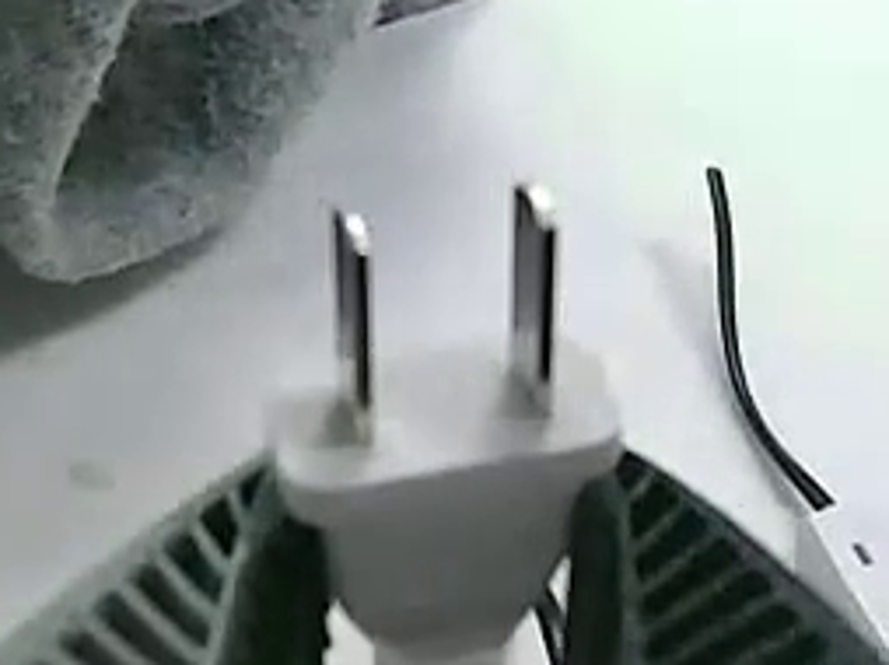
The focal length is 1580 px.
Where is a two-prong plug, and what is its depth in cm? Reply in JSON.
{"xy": [439, 467], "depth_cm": 11.5}
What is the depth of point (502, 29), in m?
0.513
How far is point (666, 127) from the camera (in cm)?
46.3
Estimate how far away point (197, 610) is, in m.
0.105
